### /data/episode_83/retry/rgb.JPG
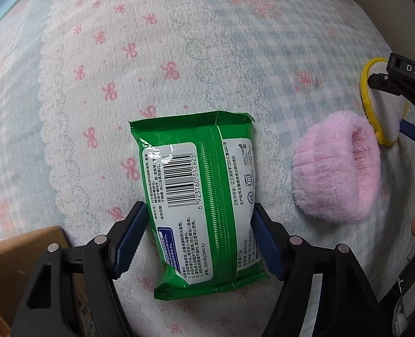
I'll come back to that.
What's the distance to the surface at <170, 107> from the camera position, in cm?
The depth is 11.2 cm.
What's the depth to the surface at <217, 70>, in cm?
11.4 cm, roughly.
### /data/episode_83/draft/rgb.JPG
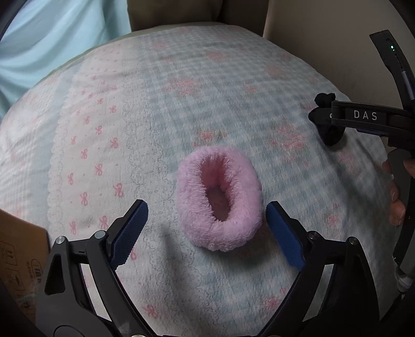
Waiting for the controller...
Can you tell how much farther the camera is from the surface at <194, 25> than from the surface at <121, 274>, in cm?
31.0 cm.
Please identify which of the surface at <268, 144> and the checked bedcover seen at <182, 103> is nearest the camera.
Going with the surface at <268, 144>.
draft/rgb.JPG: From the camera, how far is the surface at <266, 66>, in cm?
Estimated at 25.6 cm.
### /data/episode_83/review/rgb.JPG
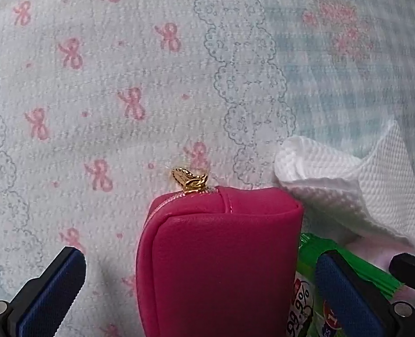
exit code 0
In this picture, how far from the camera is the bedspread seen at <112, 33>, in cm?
I'd say 11.6 cm.
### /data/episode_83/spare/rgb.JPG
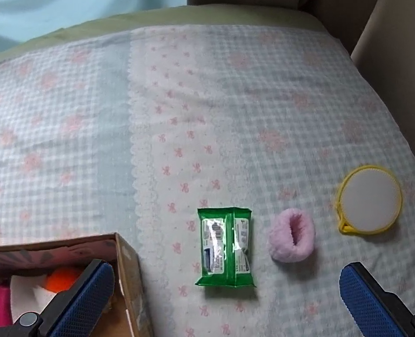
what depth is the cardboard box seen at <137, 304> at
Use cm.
Somewhere near 26.4 cm.
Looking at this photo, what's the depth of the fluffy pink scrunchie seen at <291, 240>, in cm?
Roughly 32.5 cm.
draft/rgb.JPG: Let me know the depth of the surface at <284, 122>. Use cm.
It's 18.4 cm away.
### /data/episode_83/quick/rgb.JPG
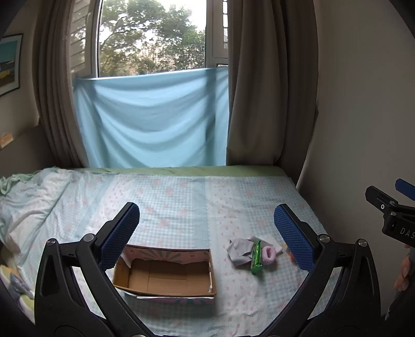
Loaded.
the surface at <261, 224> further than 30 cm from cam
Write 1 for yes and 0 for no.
1
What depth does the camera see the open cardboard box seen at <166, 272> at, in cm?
Approximately 45.4 cm.
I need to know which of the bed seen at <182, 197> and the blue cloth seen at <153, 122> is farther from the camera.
That would be the blue cloth.
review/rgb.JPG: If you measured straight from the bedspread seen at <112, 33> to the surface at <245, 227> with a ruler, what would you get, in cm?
Best guess: 10.7 cm.
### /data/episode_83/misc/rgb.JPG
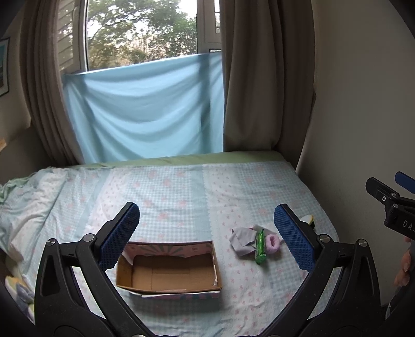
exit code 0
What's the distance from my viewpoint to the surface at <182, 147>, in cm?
About 125.0 cm.
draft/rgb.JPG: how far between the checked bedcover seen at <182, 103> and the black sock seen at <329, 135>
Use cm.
That's roughly 19.7 cm.
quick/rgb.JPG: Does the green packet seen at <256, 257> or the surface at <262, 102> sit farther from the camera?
Probably the surface at <262, 102>.
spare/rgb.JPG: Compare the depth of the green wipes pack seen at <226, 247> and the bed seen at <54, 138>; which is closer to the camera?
The green wipes pack, it seems.
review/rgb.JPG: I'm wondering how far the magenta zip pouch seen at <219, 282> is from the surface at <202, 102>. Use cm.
Roughly 8.2 cm.
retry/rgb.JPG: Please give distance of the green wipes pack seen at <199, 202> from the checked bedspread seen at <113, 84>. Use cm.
They're about 10.5 cm apart.
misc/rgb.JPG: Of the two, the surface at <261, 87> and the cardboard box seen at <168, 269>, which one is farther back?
The surface at <261, 87> is further away.
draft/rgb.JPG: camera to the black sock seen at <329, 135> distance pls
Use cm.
The camera is 16.0 cm from the black sock seen at <329, 135>.
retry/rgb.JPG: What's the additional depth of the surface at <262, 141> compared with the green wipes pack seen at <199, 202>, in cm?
2.6 cm, approximately.
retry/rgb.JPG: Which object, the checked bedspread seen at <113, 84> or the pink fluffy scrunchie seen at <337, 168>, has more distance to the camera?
The checked bedspread sits farther back.
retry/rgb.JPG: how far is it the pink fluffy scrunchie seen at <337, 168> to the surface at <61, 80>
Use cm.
Around 21.3 cm.
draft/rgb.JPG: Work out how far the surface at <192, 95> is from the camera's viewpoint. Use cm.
20.3 cm, roughly.
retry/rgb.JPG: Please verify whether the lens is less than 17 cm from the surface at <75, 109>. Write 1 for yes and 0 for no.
1
